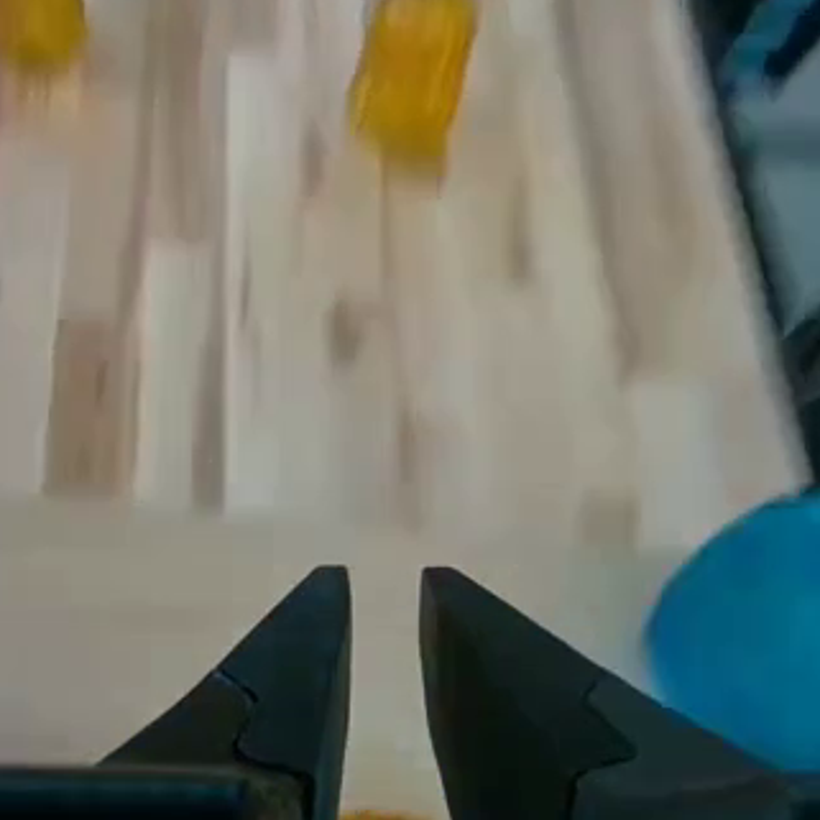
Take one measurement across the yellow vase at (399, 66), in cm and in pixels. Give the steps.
Real size ≈ 5.8 cm
Edges: (362, 56), (461, 84)
Size in the image = sqrt((461 - 362)^2 + (84 - 56)^2) = 103 px
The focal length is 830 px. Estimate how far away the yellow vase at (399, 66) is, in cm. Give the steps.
Distance = focal length * real size / size in the image = 830 * 5.8 / 103 = 46.7 cm
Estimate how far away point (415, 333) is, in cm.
45.8
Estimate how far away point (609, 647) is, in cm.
25.6
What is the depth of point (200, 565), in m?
0.251
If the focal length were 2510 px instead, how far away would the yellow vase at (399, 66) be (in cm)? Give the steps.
Distance = focal length * real size / size in the image = 2510 * 5.8 / 103 = 141.3 cm
